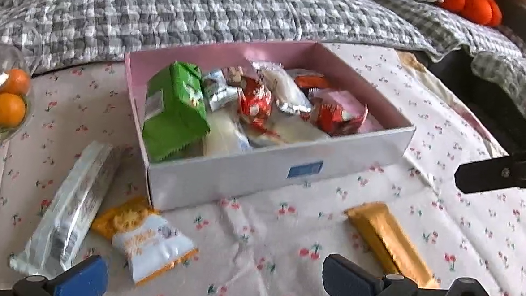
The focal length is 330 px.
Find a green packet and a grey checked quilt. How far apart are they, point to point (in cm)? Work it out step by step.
Green packet: pixel (174, 122), depth: about 26.5 cm
Grey checked quilt: pixel (99, 13), depth: about 39.2 cm
Offset across the image: about 21.6 cm
Depth offset = 39.2 - 26.5 = 12.7 cm
Straight-line distance = sqrt(offset across the image^2 + depth offset^2) = sqrt(21.6^2 + 12.7^2) = 25.1 cm
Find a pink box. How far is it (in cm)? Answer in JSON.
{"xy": [191, 181], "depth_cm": 23.7}
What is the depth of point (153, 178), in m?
0.22
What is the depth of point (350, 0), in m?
0.53
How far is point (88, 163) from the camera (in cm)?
25.1
